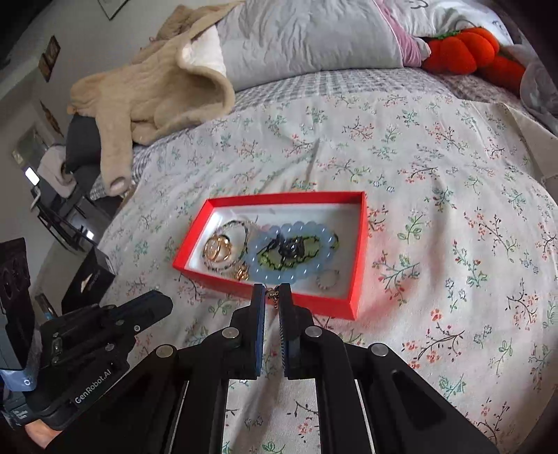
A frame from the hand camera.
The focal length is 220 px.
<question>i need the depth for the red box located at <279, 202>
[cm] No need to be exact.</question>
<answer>21 centimetres.</answer>
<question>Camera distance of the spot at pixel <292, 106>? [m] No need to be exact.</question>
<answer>0.37 metres.</answer>
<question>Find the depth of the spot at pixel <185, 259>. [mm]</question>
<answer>220 millimetres.</answer>
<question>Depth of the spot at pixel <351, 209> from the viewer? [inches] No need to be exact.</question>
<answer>7 inches.</answer>
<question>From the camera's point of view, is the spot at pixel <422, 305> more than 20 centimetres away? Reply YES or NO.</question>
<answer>NO.</answer>
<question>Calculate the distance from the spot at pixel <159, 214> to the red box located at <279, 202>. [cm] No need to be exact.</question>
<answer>28 centimetres.</answer>
